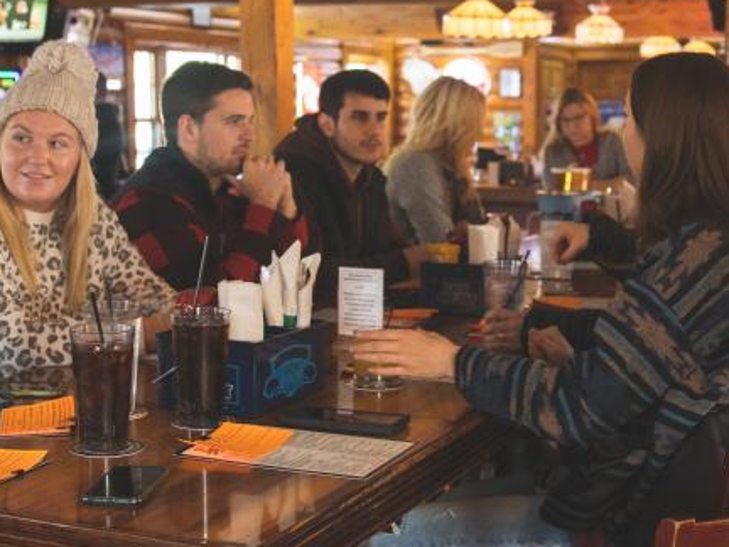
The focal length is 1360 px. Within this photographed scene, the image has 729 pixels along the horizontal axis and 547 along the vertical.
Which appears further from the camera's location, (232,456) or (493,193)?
(493,193)

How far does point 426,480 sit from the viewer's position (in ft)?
6.68

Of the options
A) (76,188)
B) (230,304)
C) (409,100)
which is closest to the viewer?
(230,304)

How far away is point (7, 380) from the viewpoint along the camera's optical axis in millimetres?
2547

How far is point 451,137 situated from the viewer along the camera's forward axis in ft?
17.8

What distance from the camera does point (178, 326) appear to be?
2.12 m

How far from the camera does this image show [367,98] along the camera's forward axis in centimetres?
447

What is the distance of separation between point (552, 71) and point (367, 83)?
12629 millimetres

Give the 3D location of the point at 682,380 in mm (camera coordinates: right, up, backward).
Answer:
(492, -165, -2108)

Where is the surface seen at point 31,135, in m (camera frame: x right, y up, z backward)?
(-0.70, 0.29, -2.86)

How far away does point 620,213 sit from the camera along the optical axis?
19.3 ft

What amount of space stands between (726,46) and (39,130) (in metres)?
6.83

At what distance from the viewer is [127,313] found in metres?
2.41

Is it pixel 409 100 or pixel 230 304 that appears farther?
pixel 409 100

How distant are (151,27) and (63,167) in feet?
35.3

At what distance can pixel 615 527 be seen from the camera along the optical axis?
2269mm

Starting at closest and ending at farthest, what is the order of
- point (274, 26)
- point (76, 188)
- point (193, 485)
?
point (193, 485), point (76, 188), point (274, 26)

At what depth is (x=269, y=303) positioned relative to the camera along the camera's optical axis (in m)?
2.40

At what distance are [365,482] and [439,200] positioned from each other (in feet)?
12.0

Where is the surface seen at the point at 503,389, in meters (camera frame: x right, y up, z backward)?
(0.23, -0.19, -2.22)

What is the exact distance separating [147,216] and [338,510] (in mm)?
1889

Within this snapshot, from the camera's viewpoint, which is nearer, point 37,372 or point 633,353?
point 633,353

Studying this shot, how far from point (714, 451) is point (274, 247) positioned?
1835mm
